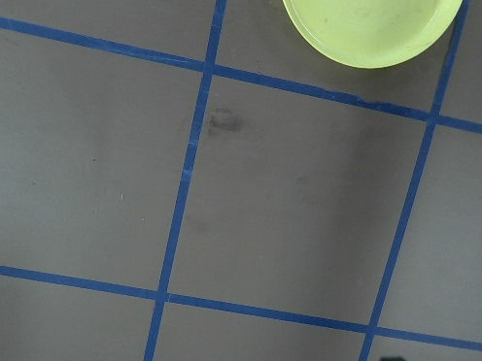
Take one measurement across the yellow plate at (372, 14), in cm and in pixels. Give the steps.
Physical size ≈ 16.0 cm
Opposite edges: (290, 19), (454, 19)
Apparent size = 454 - 290 = 164 px
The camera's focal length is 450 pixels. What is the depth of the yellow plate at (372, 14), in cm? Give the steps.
Distance from the camera = focal length · physical size / apparent size = 450 · 16.0 / 164 = 43.9 cm
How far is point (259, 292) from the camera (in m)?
0.485
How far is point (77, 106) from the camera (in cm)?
43.2
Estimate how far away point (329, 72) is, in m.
0.445
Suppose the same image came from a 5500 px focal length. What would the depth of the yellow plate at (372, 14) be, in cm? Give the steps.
Distance from the camera = focal length · physical size / apparent size = 5500 · 16.0 / 164 = 536.6 cm
